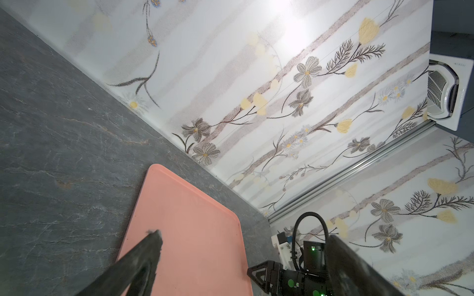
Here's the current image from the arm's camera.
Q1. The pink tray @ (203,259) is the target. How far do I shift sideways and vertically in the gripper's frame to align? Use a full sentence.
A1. The sideways and vertical offset from the gripper's axis to the pink tray @ (203,259) is 9.1 cm left and 31.7 cm down.

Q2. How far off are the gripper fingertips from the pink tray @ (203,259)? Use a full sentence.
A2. The pink tray lies roughly 37.5 cm from the fingertips.

